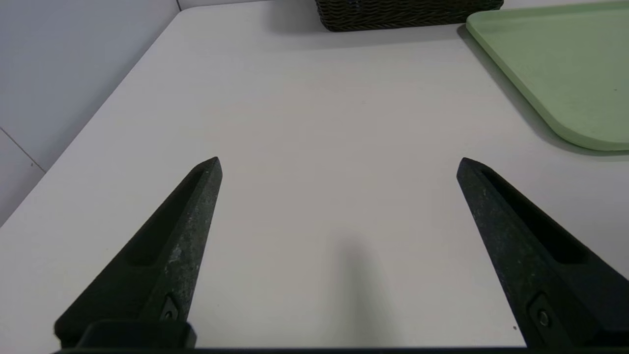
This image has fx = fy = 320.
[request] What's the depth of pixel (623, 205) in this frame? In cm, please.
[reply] Approximately 20.5 cm
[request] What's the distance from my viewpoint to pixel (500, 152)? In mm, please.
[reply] Approximately 248 mm
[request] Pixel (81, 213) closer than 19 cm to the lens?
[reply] No
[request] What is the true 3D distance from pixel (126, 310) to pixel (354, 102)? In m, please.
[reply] Approximately 0.279 m
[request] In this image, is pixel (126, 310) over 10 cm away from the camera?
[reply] No
